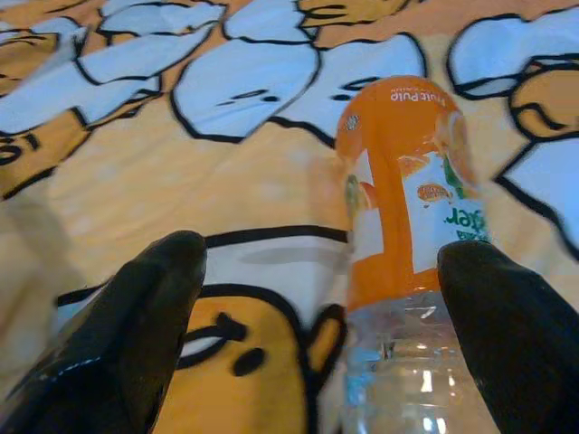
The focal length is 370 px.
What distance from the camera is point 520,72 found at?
0.225 metres

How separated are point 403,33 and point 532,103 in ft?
0.396

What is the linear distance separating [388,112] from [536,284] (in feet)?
0.312

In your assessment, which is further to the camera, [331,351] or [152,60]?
[152,60]

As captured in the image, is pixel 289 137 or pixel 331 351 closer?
pixel 331 351

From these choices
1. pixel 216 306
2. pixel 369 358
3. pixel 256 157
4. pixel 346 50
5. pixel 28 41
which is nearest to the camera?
pixel 369 358

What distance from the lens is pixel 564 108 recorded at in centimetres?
19.7

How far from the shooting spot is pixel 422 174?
0.441ft

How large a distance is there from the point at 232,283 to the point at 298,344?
39 millimetres

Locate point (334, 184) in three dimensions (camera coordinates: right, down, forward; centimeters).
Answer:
(2.0, -1.6, 18.2)

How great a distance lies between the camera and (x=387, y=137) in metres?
0.144

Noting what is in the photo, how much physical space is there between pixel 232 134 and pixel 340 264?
0.113 meters

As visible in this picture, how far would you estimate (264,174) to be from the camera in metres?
0.196

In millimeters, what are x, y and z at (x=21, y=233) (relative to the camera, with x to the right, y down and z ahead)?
(-131, 8, 177)

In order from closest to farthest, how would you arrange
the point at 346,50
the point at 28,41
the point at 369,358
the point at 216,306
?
the point at 369,358
the point at 216,306
the point at 346,50
the point at 28,41

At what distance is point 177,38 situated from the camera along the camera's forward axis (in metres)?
0.354

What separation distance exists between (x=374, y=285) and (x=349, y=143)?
0.209ft

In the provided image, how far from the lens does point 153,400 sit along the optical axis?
71 millimetres

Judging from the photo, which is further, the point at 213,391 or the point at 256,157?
the point at 256,157

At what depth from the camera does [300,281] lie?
15.5 cm

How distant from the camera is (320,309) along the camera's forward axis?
147 mm

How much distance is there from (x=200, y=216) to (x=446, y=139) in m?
0.116

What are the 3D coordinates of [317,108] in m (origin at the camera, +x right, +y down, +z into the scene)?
(0.015, -0.067, 0.226)
